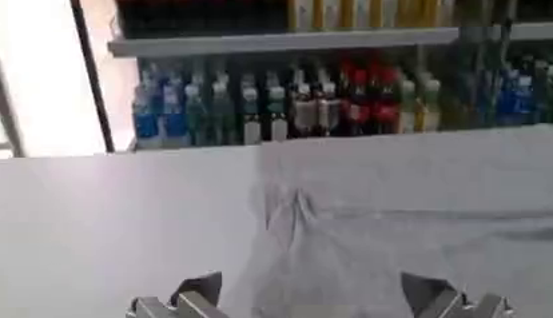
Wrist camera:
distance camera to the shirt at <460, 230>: 30 cm
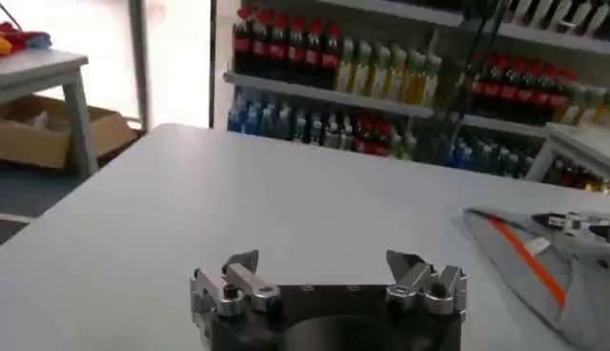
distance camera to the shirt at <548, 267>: 37 cm
